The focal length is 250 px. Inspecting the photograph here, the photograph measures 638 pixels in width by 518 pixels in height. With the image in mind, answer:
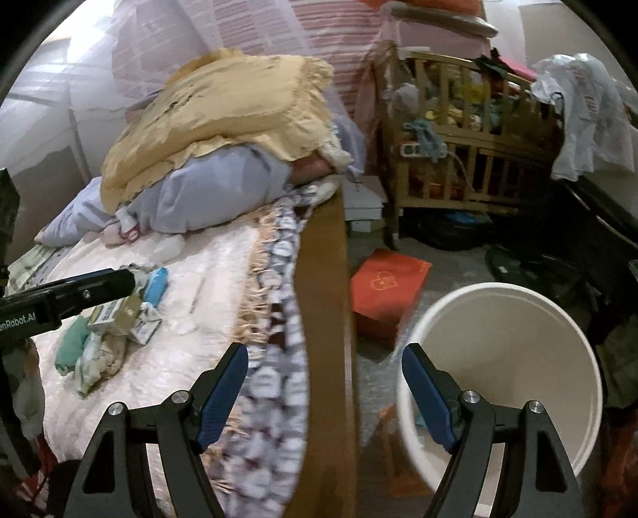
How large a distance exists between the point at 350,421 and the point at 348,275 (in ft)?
0.581

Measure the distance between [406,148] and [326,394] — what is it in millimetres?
812

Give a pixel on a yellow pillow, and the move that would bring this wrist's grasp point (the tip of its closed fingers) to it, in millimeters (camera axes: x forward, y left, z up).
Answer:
(223, 115), offset (205, 172, 328)

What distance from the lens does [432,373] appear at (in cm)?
8.7

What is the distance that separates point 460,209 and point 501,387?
0.814m

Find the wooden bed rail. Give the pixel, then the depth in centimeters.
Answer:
[326, 319], 25.6 centimeters

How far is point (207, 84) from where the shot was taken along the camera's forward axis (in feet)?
1.160

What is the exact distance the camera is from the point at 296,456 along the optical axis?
0.485 feet

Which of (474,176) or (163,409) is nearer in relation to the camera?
(163,409)

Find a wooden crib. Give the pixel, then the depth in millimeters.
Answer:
[459,144], 688 millimeters

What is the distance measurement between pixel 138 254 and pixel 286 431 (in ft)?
1.716

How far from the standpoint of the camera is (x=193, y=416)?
6.6 centimetres

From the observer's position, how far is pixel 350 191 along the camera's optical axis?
1.060m

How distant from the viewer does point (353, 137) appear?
0.619 m

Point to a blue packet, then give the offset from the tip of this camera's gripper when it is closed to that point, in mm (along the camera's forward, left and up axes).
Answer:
(155, 285), offset (190, 256, 32)

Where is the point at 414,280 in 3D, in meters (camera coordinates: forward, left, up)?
(0.753, -0.300, 0.007)

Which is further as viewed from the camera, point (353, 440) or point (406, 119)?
point (406, 119)

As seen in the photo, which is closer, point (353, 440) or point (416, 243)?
point (353, 440)

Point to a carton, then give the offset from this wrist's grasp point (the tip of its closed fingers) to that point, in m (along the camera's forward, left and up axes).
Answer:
(115, 314), offset (0.083, 0.241, -0.002)

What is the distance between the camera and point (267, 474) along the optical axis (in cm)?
13.6

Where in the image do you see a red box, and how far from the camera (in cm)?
[386, 291], 73.3 cm

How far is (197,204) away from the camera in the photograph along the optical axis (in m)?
0.365

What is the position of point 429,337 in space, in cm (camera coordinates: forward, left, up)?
(24.1, -11.6, -5.9)
